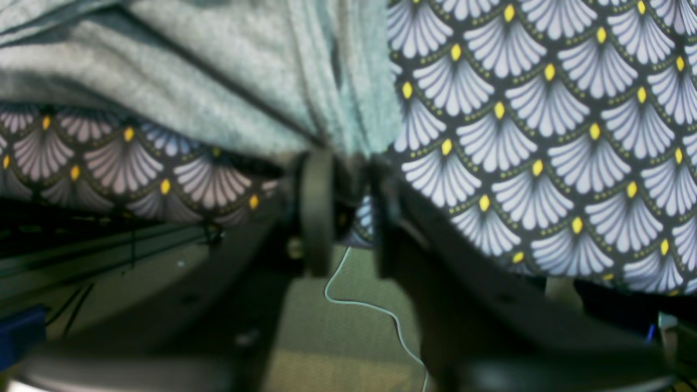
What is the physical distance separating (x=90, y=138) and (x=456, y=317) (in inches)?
6.21

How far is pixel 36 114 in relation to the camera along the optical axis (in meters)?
0.129

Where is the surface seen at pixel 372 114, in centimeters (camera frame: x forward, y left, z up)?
(11.0, -0.9, 3.0)

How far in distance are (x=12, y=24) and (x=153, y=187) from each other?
0.080m

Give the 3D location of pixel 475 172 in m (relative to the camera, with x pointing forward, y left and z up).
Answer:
(0.125, -0.053, 0.010)

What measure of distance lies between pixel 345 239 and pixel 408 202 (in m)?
0.043

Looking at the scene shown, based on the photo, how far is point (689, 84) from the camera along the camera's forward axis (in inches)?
4.72

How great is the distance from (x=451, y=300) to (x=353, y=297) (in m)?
0.848

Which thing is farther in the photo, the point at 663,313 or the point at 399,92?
the point at 663,313

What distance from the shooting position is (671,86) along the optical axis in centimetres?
12.0

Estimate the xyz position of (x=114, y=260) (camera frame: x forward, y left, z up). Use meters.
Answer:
(0.412, 0.327, -0.089)

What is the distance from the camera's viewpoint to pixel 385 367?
86.4 centimetres

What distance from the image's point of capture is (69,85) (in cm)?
10.9

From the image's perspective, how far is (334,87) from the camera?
10.6 cm

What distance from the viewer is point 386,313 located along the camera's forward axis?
0.865 metres

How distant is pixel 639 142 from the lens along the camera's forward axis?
122 millimetres

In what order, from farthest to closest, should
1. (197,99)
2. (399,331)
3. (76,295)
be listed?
(399,331) → (76,295) → (197,99)

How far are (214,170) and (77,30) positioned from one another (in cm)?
7.1

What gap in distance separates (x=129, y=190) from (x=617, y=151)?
0.674 ft

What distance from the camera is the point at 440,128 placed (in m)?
0.126

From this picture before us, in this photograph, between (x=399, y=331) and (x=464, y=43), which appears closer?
(x=464, y=43)

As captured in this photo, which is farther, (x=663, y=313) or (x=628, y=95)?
(x=663, y=313)

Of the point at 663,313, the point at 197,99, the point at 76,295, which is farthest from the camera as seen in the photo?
the point at 76,295
